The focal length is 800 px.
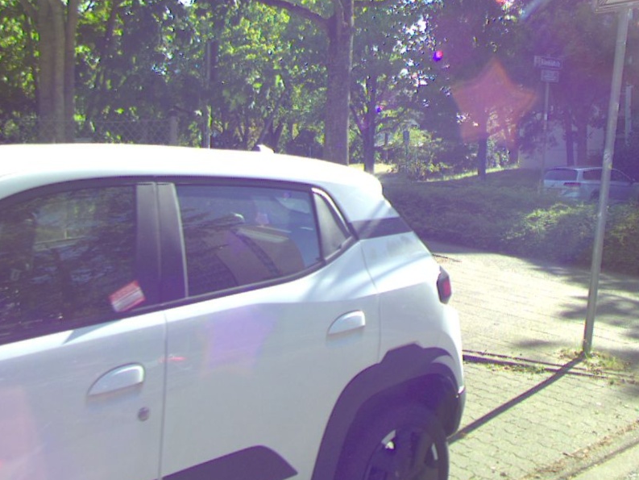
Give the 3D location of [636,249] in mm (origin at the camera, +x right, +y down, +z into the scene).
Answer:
(4123, 104, 10529)

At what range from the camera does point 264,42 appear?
46021mm

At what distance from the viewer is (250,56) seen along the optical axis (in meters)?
44.6

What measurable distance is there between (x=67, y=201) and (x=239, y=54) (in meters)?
48.0

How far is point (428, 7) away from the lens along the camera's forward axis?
3867 centimetres

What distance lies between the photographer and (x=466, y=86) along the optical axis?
3925cm

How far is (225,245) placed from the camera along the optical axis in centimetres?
371

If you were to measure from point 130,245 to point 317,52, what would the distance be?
113 feet

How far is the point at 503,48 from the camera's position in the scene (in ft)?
121

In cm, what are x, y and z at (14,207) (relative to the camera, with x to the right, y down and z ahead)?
(-84, -9, 219)

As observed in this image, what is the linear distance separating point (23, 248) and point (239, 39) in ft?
155

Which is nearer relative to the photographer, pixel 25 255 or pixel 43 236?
pixel 43 236

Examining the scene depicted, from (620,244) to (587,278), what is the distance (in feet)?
5.54

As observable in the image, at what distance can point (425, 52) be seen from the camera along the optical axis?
1335 inches

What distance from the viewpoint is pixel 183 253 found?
152 inches

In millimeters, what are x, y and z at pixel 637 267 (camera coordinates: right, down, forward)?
(4088, 320, 10428)

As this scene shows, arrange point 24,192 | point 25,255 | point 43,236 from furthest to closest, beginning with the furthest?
point 25,255, point 43,236, point 24,192

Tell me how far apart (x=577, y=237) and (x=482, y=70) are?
29.6 metres

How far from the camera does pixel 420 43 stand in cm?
3468

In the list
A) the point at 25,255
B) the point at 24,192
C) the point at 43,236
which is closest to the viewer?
the point at 24,192

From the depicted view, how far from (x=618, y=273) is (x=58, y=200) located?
9.01 m
